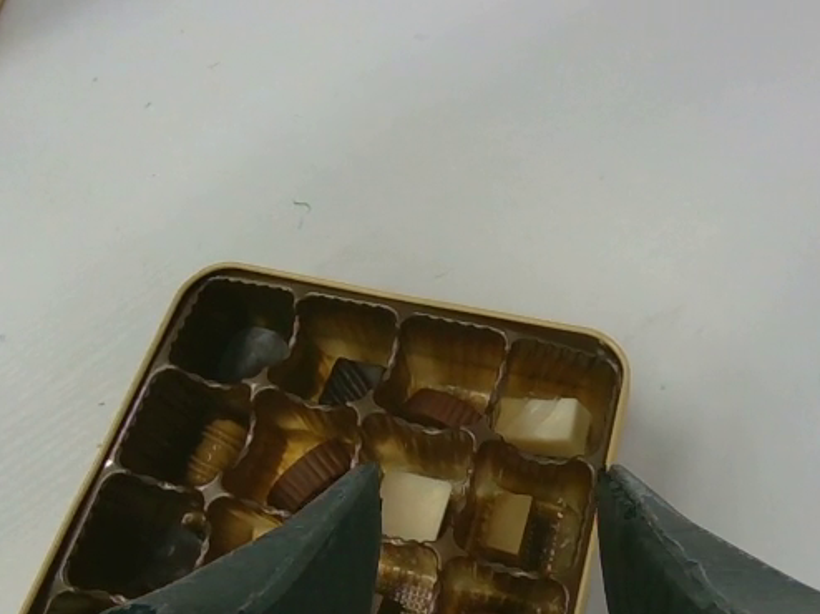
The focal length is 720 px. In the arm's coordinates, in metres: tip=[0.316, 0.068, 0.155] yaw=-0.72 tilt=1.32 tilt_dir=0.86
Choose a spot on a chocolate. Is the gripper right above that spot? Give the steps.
Chocolate: at (324, 462)
Where the gripper would land: (503, 576)
Offset right in the image ≈ -0.067 m
Offset up in the image ≈ 0.045 m
Image right, in the arm's axes = (cos(yaw), sin(yaw)) = (cos(-0.72), sin(-0.72)) = (0.752, -0.659)
Image up, in the arm's axes = (-sin(yaw), cos(yaw)) = (0.659, 0.752)
Move = offset right × image right + offset up × image up = -0.067 × (0.752, -0.659) + 0.045 × (0.659, 0.752) = (-0.021, 0.078) m
Target = tip + move = (0.316, 0.068) + (-0.021, 0.078) = (0.295, 0.146) m
Length of the move = √((-0.021)² + 0.078²) = 0.081 m
Lined up (within 0.02 m)? 0.081 ≥ 0.02, so no
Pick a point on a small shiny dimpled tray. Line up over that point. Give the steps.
Small shiny dimpled tray: at (314, 377)
Where the gripper would land: (503, 576)
Offset right in the image ≈ -0.077 m
Offset up in the image ≈ 0.083 m
Image right, in the arm's axes = (cos(yaw), sin(yaw)) = (cos(-0.72), sin(-0.72)) = (0.752, -0.659)
Image up, in the arm's axes = (-sin(yaw), cos(yaw)) = (0.659, 0.752)
Move = offset right × image right + offset up × image up = -0.077 × (0.752, -0.659) + 0.083 × (0.659, 0.752) = (-0.003, 0.113) m
Target = tip + move = (0.316, 0.068) + (-0.003, 0.113) = (0.313, 0.181) m
Length of the move = √((-0.003)² + 0.113²) = 0.113 m
Lined up before the move (within 0.02 m)? 0.113 ≥ 0.02, so no
